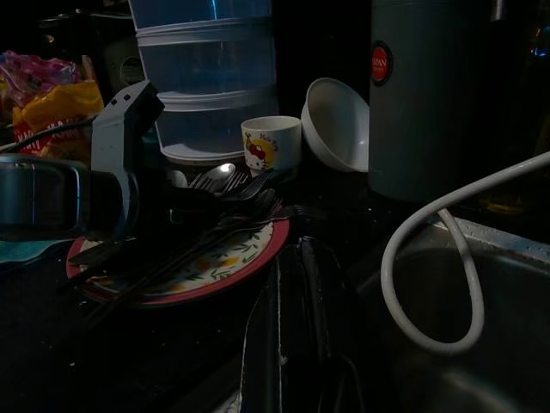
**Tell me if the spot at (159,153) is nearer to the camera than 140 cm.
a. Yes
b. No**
a

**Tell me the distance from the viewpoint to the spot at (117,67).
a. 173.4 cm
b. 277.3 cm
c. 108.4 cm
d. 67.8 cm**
d

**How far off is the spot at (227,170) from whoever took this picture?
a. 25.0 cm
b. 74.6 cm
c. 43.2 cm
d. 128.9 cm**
c

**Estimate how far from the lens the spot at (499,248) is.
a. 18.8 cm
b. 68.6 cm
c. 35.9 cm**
c

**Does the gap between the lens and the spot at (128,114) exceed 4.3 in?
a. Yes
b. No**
a

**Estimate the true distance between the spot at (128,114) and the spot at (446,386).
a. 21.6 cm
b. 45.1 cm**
b

